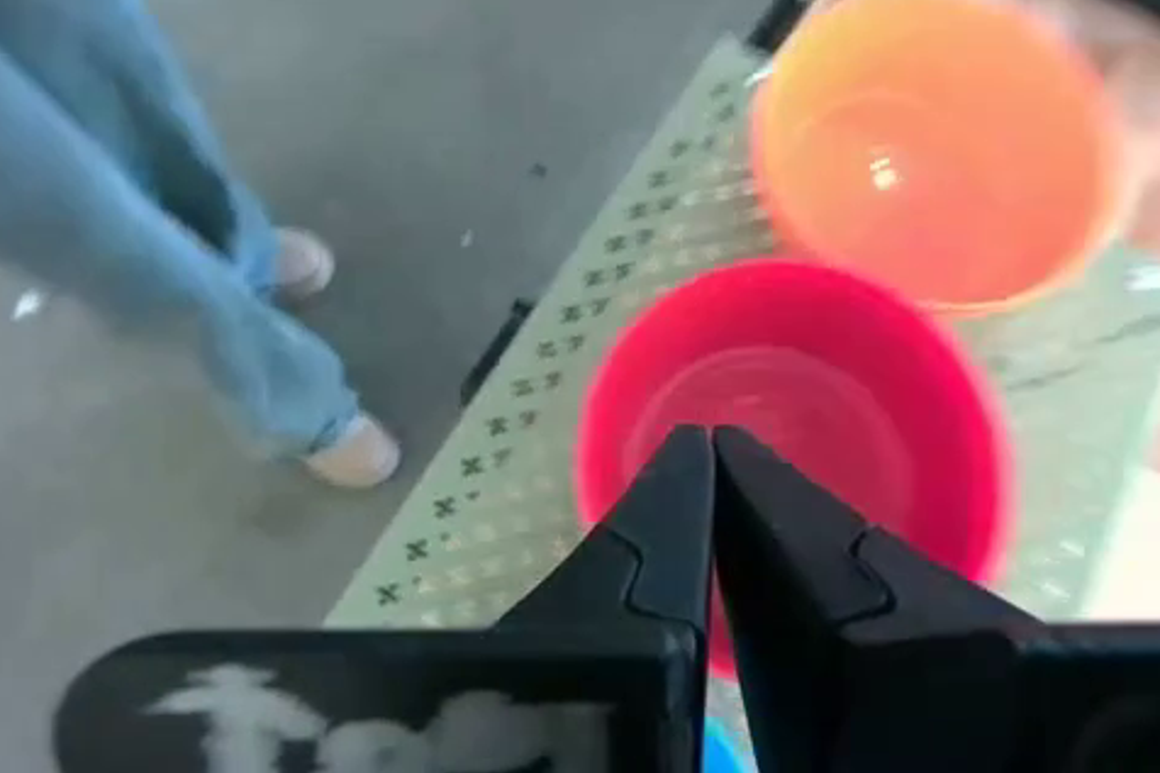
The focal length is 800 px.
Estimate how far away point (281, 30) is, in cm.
142.7
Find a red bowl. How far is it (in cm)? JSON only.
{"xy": [783, 349], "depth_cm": 26.6}
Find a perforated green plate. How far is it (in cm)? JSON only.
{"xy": [1075, 352], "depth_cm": 29.4}
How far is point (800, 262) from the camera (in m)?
0.237
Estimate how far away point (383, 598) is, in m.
0.255
